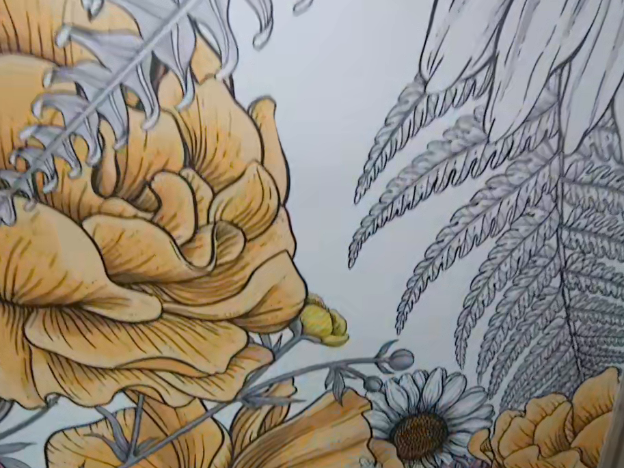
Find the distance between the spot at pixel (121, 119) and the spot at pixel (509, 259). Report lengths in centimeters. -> Somewhere around 27.0 centimeters.
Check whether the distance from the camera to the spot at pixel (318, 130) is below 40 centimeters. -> yes
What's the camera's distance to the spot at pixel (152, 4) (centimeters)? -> Maybe 27.4 centimeters.
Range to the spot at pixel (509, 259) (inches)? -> About 13.0 inches from the camera.
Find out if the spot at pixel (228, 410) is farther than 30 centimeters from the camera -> yes
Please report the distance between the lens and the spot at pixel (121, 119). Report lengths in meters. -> It's 0.292 meters away.
